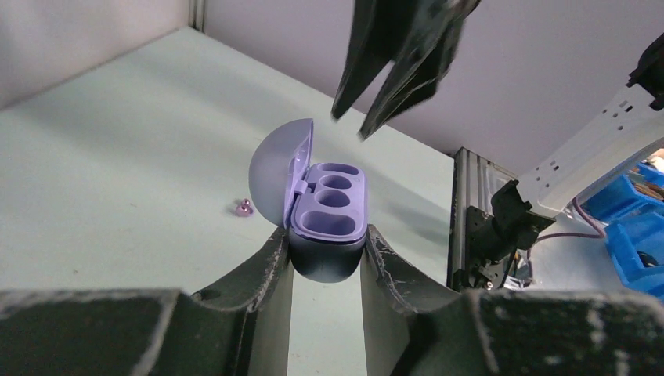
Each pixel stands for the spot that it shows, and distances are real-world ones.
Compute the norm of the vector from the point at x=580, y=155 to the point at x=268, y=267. 19.4 in.
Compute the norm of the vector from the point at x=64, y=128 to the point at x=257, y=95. 13.2 in.
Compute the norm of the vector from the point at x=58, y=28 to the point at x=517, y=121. 34.8 in.
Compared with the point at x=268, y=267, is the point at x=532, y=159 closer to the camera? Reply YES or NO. NO.
